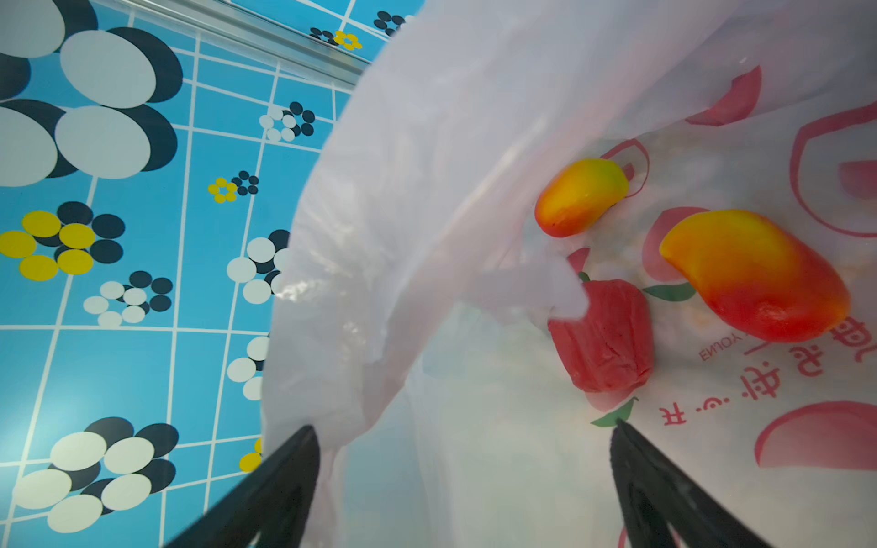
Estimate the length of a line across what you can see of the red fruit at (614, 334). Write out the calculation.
Physical size ≈ 6.9 cm
Edges: (562, 360), (650, 318)
Apparent size = sqrt((650 - 562)^2 + (360 - 318)^2) = 98 px
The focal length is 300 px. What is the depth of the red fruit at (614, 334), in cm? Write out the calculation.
Distance = focal length * physical size / apparent size = 300 * 6.9 / 98 = 21.1 cm
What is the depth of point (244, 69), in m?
0.423
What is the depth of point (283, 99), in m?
0.449
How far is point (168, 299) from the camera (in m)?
0.408
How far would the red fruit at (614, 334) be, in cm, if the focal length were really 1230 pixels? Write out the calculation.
Distance = focal length * physical size / apparent size = 1230 * 6.9 / 98 = 86.6 cm
